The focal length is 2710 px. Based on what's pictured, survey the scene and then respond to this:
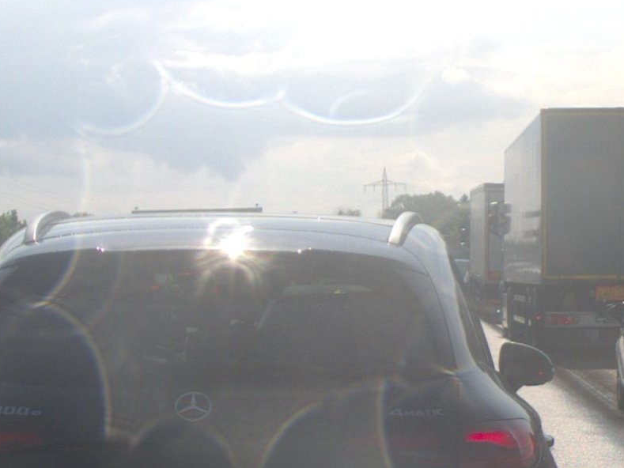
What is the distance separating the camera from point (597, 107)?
4345 centimetres

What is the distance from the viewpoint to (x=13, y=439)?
636cm

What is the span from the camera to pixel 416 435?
638 cm

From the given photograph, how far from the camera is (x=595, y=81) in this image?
4359 centimetres

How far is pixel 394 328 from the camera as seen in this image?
6.27 metres
